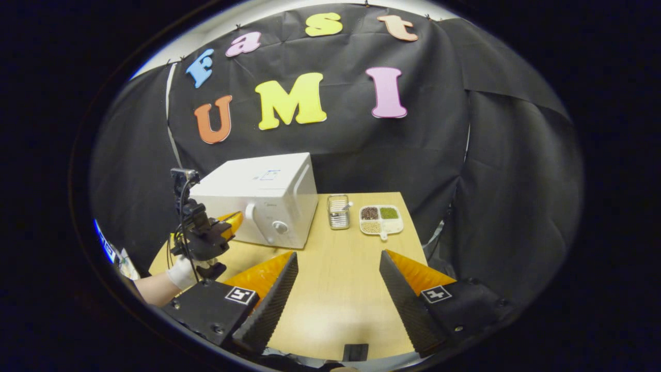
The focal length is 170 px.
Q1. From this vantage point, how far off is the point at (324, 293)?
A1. 371mm

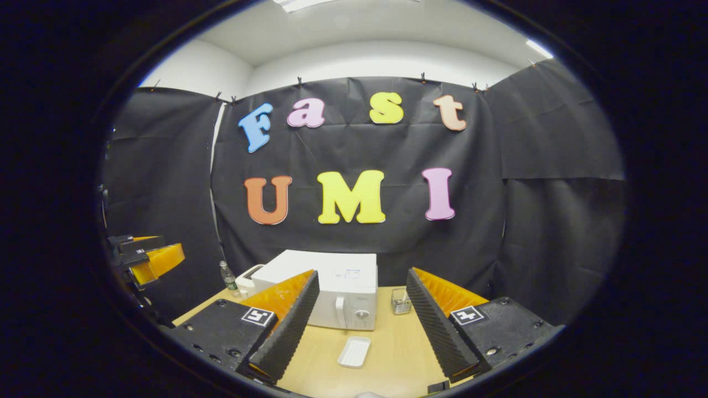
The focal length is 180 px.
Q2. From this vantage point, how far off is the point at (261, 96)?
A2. 869mm

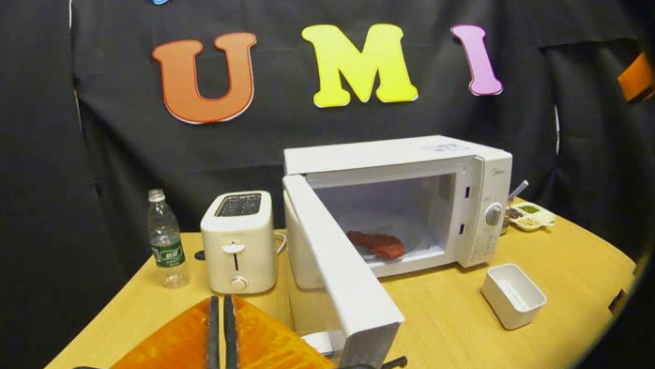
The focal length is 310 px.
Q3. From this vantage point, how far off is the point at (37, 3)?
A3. 359mm

